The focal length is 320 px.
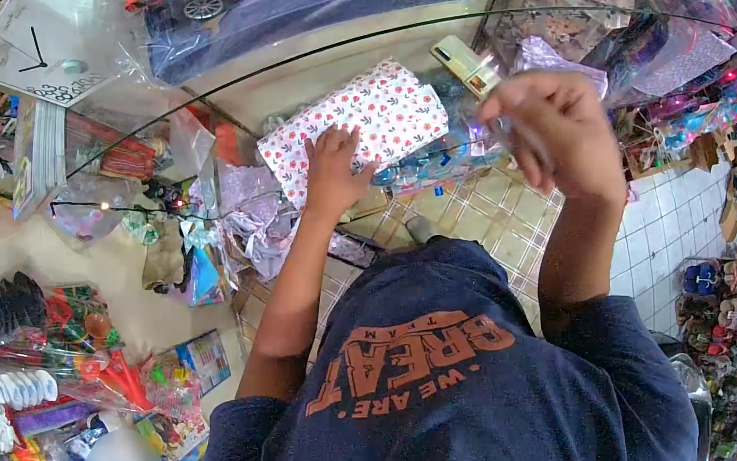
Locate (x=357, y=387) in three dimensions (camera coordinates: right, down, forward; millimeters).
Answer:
(-9, 144, 262)

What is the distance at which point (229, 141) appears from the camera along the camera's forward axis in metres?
0.727

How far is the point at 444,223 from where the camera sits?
145.5cm

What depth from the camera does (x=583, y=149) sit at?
172mm

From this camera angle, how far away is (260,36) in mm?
170

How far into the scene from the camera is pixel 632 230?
1.418 m

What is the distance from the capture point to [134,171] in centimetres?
52.9

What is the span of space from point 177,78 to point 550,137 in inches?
10.38

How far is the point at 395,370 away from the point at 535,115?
0.243 metres

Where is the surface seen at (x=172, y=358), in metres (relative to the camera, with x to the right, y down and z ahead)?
(-0.728, 0.497, 0.940)

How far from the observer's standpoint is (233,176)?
0.816 metres

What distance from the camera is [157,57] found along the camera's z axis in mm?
154

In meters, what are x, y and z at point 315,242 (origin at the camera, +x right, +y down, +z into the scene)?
(-0.078, 0.017, 0.462)

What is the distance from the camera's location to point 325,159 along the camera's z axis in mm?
496
